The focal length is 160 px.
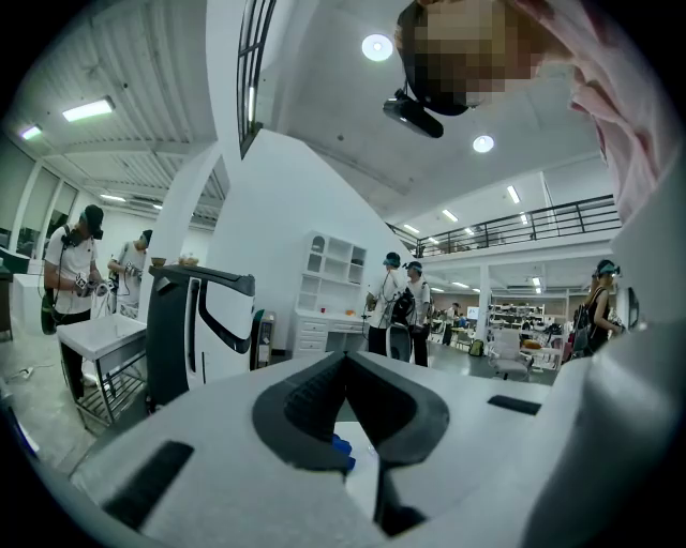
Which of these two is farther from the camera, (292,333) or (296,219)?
(296,219)

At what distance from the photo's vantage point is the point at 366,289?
8.710 ft

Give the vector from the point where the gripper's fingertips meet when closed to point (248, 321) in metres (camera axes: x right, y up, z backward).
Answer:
(-0.630, -0.276, -0.847)

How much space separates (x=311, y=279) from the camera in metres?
2.212

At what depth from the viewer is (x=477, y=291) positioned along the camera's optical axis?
5410mm

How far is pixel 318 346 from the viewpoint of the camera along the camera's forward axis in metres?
1.783

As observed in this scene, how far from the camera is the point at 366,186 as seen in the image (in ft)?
21.302

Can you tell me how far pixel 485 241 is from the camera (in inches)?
158.91

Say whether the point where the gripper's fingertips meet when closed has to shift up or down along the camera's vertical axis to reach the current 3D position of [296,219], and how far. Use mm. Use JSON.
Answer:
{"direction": "up", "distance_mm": 836}

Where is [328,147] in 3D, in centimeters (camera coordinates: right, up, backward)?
(-47.0, 439.6, -480.7)

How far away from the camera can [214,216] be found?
3391 millimetres

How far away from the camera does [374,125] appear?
3741 millimetres

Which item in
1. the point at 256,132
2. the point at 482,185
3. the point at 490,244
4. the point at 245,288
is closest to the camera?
the point at 245,288

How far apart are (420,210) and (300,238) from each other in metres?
6.147

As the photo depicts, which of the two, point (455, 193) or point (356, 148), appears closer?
point (356, 148)

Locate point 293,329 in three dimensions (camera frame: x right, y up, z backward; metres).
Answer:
(-0.604, -0.709, -1.890)

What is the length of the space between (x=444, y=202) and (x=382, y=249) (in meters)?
4.952

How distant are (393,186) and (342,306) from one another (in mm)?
5795

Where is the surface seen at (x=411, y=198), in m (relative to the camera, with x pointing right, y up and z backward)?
(3.050, 3.262, -6.438)

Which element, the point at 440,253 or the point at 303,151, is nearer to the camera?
the point at 303,151

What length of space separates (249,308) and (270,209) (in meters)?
1.708

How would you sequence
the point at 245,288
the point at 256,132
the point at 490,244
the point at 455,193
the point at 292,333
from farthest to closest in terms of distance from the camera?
1. the point at 455,193
2. the point at 490,244
3. the point at 256,132
4. the point at 292,333
5. the point at 245,288

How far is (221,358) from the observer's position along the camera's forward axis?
73.6cm

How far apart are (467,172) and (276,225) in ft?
21.091

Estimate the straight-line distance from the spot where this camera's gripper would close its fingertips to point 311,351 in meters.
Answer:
1.884

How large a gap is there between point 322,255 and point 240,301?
57.17 inches

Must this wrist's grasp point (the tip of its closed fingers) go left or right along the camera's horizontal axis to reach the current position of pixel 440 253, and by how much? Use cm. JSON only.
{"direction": "right", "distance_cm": 381.9}
